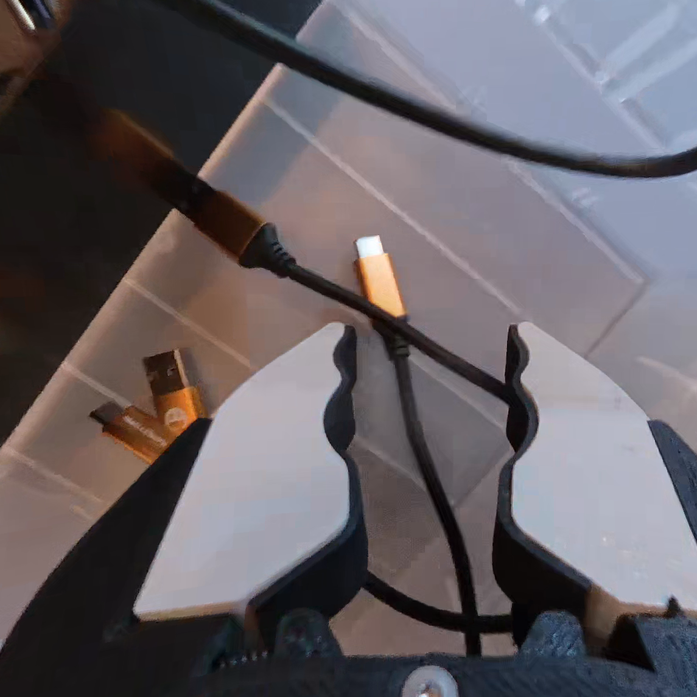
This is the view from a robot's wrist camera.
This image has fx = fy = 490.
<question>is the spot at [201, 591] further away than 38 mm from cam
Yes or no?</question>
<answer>Yes.</answer>
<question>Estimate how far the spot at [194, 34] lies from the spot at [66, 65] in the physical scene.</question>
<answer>3 cm.</answer>
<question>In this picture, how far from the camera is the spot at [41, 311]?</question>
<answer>13 cm.</answer>
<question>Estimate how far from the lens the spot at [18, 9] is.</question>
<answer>13 cm.</answer>
